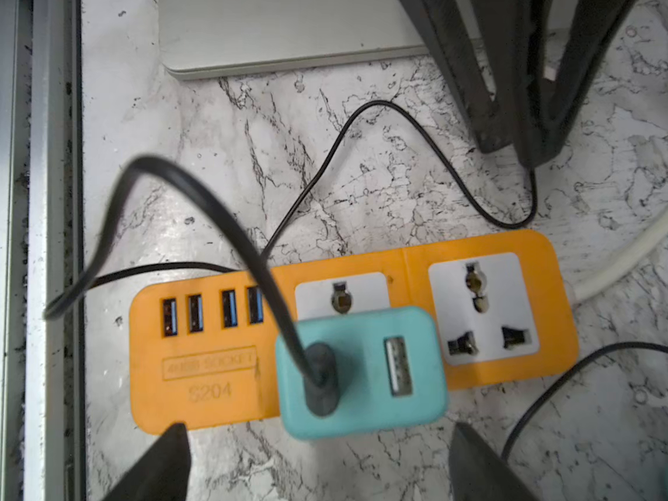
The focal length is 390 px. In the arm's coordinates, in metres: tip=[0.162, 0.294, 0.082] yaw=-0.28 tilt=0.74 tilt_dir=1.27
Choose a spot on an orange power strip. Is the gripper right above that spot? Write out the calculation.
Orange power strip: pixel (201, 323)
Where the gripper would land: (324, 451)
Error right in the picture ≈ -0.044 m
Error up in the picture ≈ 0.031 m
Picture right, in the arm's axes = (cos(yaw), sin(yaw)) = (cos(-0.28), sin(-0.28)) = (0.961, -0.276)
Picture up, in the arm's axes = (-sin(yaw), cos(yaw)) = (0.276, 0.961)
Move = error right × picture right + error up × picture up = -0.044 × (0.961, -0.276) + 0.031 × (0.276, 0.961) = (-0.034, 0.042) m
Goal = tip + move = (0.162, 0.294) + (-0.034, 0.042) = (0.128, 0.336) m
Length of the move = √((-0.034)² + 0.042²) = 0.054 m
Lined up (within 0.02 m)? 0.054 ≥ 0.02, so no
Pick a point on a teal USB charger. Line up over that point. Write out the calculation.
Teal USB charger: pixel (384, 345)
Where the gripper would land: (324, 451)
Error right in the picture ≈ 0.014 m
Error up in the picture ≈ 0.024 m
Picture right, in the arm's axes = (cos(yaw), sin(yaw)) = (cos(-0.28), sin(-0.28)) = (0.961, -0.276)
Picture up, in the arm's axes = (-sin(yaw), cos(yaw)) = (0.276, 0.961)
Move = error right × picture right + error up × picture up = 0.014 × (0.961, -0.276) + 0.024 × (0.276, 0.961) = (0.020, 0.019) m
Goal = tip + move = (0.162, 0.294) + (0.020, 0.019) = (0.182, 0.313) m
Length of the move = √(0.020² + 0.019²) = 0.028 m
Lined up before the move (within 0.02 m)? 0.028 ≥ 0.02, so no
